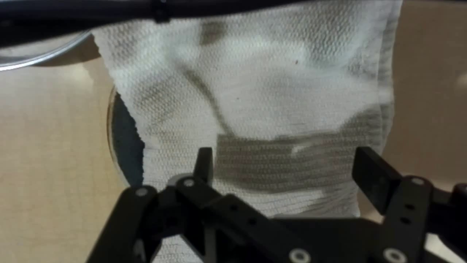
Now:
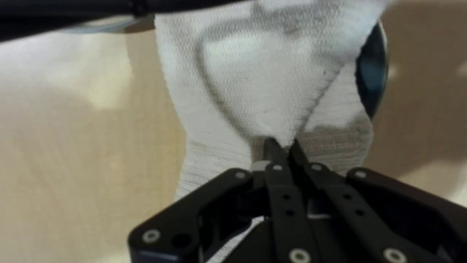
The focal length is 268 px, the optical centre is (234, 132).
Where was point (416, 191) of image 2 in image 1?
on the gripper
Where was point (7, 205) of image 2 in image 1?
out of view
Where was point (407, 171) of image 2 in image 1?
hidden
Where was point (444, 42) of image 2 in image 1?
[430, 81]
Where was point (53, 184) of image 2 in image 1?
out of view
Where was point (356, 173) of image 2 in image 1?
on the gripper
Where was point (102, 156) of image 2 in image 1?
[21, 214]
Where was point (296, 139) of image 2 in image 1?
moved
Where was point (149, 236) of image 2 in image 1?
on the gripper
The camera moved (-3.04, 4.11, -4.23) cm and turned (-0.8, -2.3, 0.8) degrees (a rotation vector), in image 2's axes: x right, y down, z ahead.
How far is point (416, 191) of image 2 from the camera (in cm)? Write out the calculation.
In image 1: it moves with the camera, so can't triangulate
Depth ≈ 10.9 cm
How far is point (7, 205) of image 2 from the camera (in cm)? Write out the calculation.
In image 1: out of view, so can't triangulate
Depth ≈ 27.3 cm
